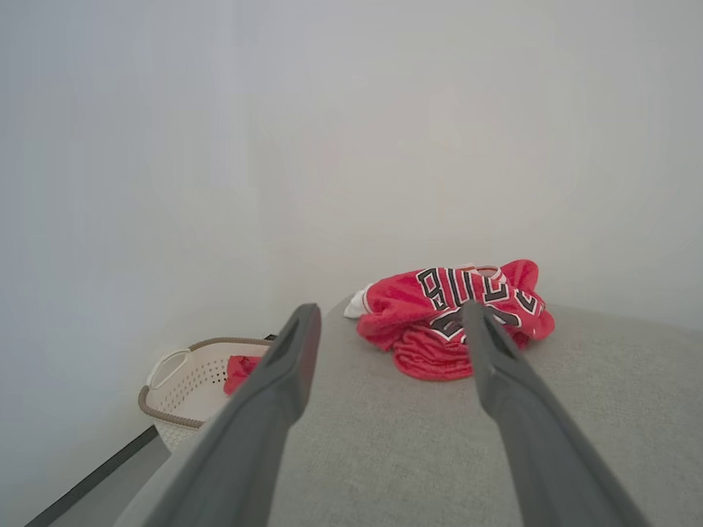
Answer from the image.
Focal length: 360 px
Say the depth of pixel <140, 250>. Give it in inches. Round it. Digits only.
27

How far off is pixel <362, 254> from whoever took this picture? Give it in inches. Round it. Digits only.
32

closest to cam between pixel <611, 423> and pixel <303, 350>?
pixel <303, 350>

Camera distance of pixel <97, 294>? Give it in inches. Round it. Digits only.
24

Please tell me the depth of pixel <540, 91> as seen from the camera. Give it in inches. Round it. Digits only.
21

Pixel <296, 494> closer than 6.4 inches to the lens? (Y/N)
N.

